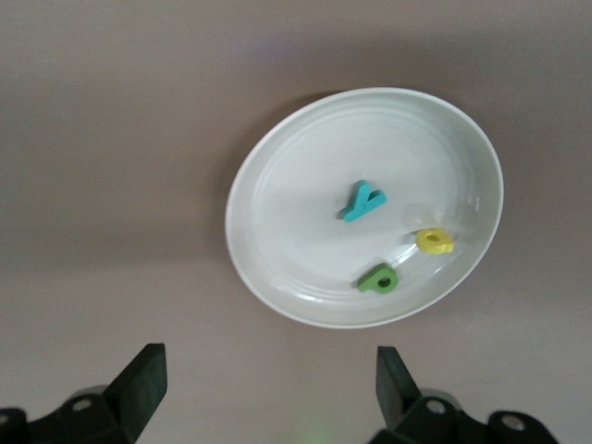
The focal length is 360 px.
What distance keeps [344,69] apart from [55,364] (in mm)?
381

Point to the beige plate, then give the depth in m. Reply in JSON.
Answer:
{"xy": [305, 213], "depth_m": 0.269}

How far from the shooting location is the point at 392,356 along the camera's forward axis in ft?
0.443

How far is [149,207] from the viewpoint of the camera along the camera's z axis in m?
0.267

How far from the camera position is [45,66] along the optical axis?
214mm

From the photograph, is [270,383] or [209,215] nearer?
[209,215]

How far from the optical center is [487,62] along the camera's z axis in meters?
0.227

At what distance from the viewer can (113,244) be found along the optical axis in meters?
0.282

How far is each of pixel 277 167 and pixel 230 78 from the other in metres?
0.064

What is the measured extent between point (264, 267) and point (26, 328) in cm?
23.2

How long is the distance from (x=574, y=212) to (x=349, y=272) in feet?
0.629

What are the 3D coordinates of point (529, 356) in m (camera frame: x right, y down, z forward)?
(0.252, 0.145, 0.386)

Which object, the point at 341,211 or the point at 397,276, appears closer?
the point at 341,211

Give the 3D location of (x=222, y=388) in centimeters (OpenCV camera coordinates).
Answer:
(-8.2, 17.8, 38.5)

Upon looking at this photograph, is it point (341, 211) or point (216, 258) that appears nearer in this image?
point (341, 211)

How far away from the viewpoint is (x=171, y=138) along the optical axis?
0.241 meters

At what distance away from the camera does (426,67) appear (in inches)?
8.94

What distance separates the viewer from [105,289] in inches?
11.99
